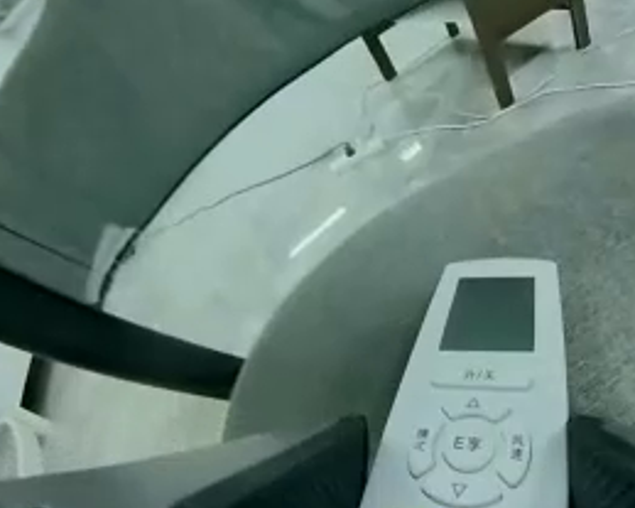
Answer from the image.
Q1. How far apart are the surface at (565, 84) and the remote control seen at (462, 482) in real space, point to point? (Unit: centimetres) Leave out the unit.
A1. 118.5

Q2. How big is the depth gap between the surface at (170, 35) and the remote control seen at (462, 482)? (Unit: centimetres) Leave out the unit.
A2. 16.2

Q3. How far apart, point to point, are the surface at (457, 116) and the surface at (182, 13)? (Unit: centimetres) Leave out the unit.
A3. 103.6

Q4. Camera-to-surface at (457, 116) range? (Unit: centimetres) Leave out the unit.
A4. 108.8

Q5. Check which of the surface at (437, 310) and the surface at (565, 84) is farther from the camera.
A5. surface at (565, 84)

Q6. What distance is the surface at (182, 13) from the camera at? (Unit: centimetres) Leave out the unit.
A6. 24.1

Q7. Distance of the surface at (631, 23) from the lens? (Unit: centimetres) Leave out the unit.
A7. 86.0

